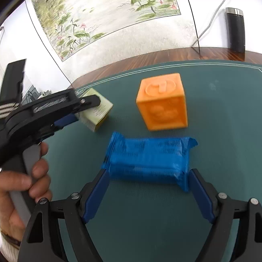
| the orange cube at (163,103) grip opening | 5 cm |
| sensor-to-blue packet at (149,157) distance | 12 cm |
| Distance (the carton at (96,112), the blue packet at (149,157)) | 11 cm |
